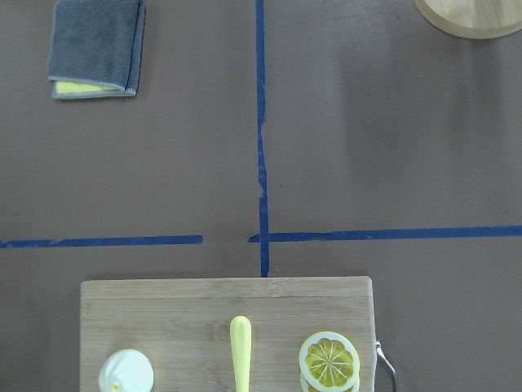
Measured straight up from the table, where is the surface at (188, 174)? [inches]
It's 0.0 inches up.
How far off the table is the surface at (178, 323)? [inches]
It's 0.7 inches up.
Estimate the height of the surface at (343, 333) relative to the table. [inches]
It's 0.7 inches up.
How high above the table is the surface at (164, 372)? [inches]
Its height is 0.7 inches.
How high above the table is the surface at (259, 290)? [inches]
It's 0.7 inches up.
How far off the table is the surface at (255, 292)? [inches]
It's 0.7 inches up.
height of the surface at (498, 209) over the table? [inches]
It's 0.0 inches up.
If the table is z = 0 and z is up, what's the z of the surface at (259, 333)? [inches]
It's 0.7 inches up.
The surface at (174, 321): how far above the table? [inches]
It's 0.7 inches up.
